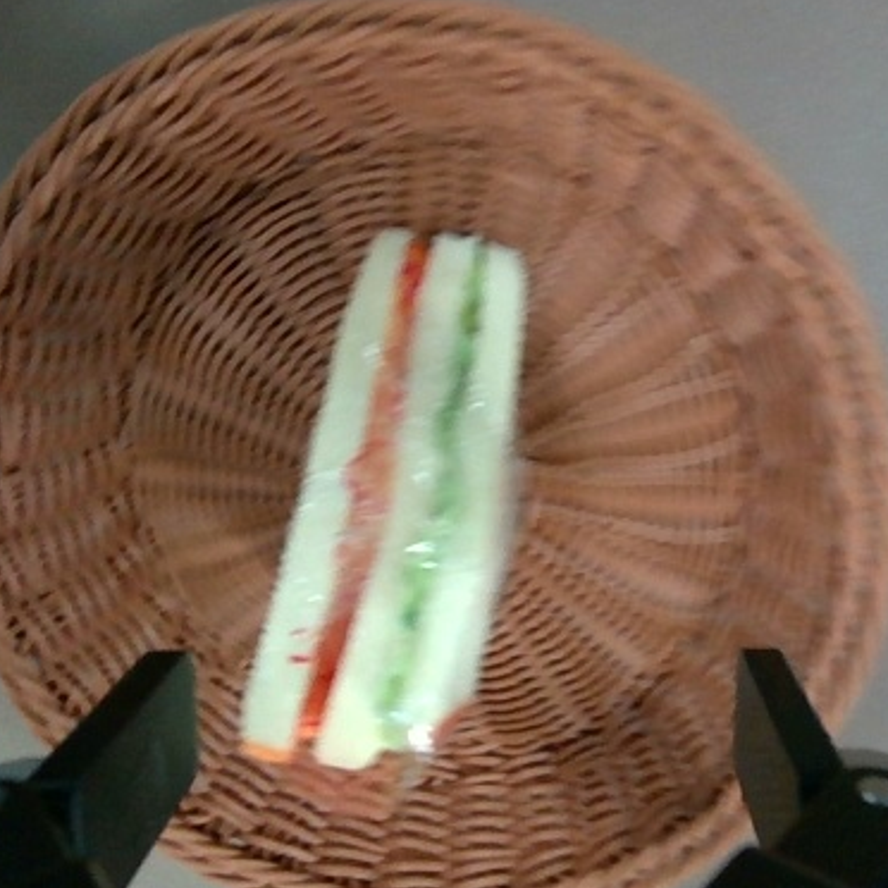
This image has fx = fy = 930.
If you want to line up with the basket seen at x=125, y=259, is it a left or a right move?
Left
Hey, is the hand aimed at the sandwich to within about 0.6 inches?
No
what's the forward distance to the sandwich from the fingertips along the gripper's axis
I need it in inches. A rough figure will do.
3 inches
The basket: how far in front of the fingers, along the direction the hand points, in inches? A rough figure will do.
6 inches
